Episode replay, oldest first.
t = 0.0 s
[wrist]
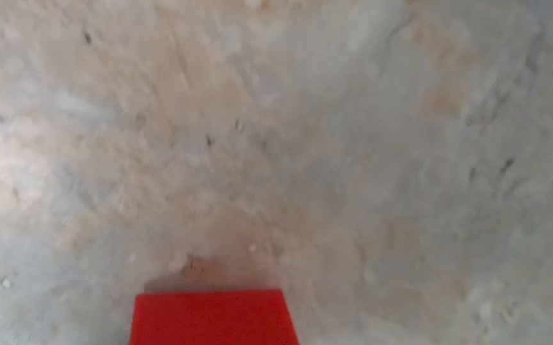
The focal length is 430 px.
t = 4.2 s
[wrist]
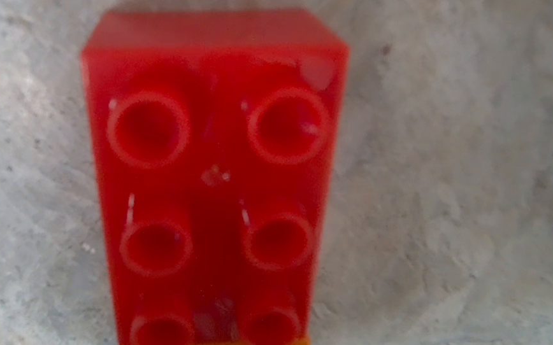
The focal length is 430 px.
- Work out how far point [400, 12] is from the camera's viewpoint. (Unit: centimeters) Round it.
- Roughly 7 cm from the viewpoint.
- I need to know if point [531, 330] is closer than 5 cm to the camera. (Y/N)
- N
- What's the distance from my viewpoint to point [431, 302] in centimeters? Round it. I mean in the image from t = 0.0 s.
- About 12 cm.
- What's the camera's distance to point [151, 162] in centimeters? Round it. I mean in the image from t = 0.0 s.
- It's 9 cm away.
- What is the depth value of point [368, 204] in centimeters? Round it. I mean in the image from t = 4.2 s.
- Estimated at 9 cm.
